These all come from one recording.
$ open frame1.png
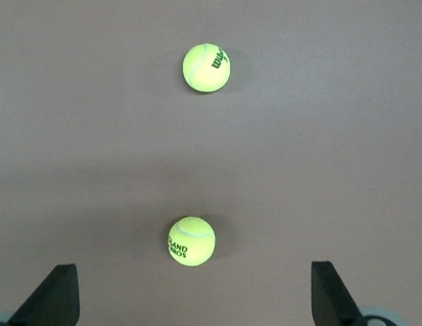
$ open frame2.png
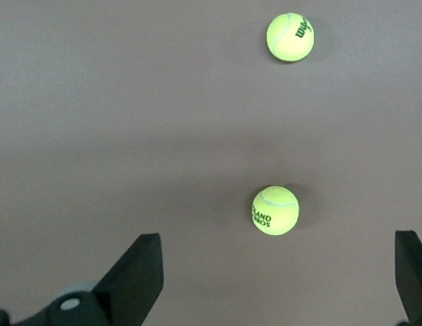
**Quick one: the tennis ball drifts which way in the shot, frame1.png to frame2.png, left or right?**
Right

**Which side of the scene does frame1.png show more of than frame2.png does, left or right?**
Right

